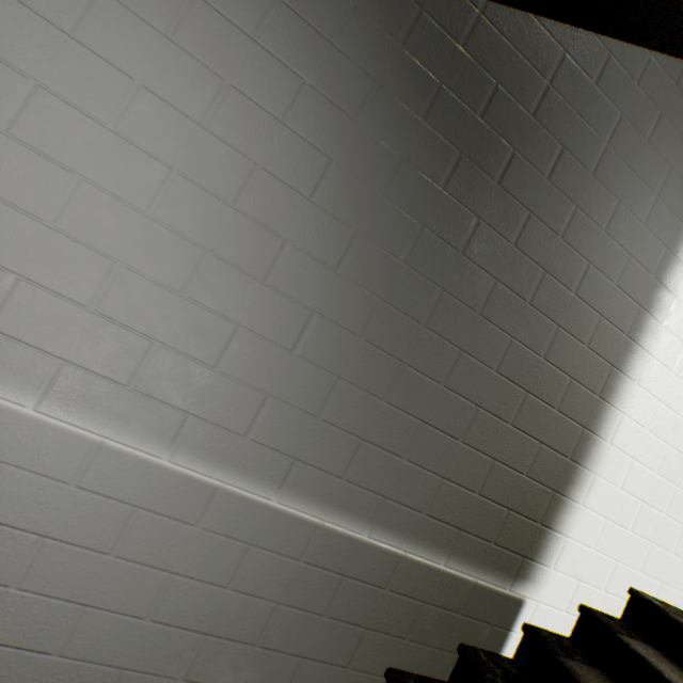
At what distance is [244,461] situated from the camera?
3.89 feet

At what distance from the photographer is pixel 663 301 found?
1.73 meters

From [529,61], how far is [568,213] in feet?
2.10

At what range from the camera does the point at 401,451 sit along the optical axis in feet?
4.46

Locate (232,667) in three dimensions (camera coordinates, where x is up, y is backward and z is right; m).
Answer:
(-1.17, -1.22, -0.39)

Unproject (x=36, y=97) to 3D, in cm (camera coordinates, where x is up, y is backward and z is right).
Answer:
(68, -95, -85)

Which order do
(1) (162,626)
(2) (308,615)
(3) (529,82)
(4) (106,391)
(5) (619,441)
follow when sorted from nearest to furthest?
(4) (106,391)
(1) (162,626)
(2) (308,615)
(3) (529,82)
(5) (619,441)

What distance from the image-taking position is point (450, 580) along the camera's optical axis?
1.47 meters

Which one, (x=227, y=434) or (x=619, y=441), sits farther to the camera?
(x=619, y=441)

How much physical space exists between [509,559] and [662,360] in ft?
4.20

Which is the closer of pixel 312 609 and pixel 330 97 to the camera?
pixel 330 97

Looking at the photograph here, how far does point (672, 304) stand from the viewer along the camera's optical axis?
5.76ft

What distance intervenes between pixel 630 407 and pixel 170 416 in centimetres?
210

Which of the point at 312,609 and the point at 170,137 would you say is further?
the point at 312,609

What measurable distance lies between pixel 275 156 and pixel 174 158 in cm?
31

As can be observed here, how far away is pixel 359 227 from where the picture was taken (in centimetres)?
125

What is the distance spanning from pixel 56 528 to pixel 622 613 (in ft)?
8.58

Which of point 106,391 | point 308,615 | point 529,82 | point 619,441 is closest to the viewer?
point 106,391

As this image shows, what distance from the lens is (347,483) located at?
130cm

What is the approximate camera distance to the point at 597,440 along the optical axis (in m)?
1.67

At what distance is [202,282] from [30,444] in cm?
68

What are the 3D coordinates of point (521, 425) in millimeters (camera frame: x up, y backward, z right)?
(-374, -1525, 803)

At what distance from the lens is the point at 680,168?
1702 mm
